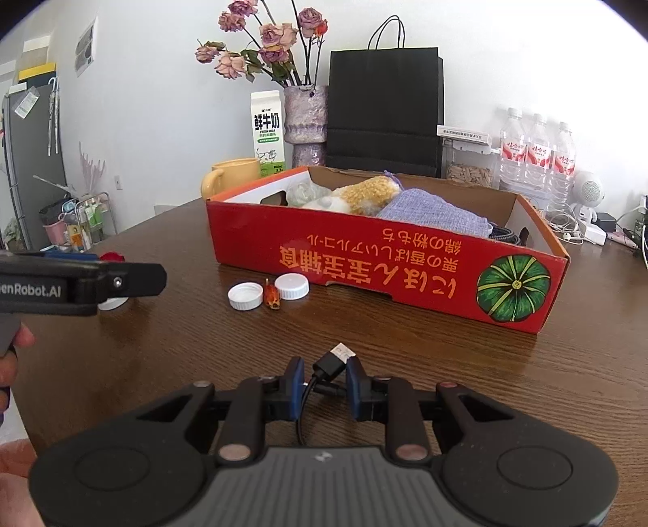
Prompt: Tell me the width of the half-hidden white cap near (291,286) in the real world. Round it.
Response: ~3 centimeters

Prompt: Compute the depth of the box near (478,279) in camera coordinates. Round it.
Response: ~20 centimeters

Prompt: camera to the half-hidden white cap near (291,286) distance pls
Round it.
Response: ~25 centimeters

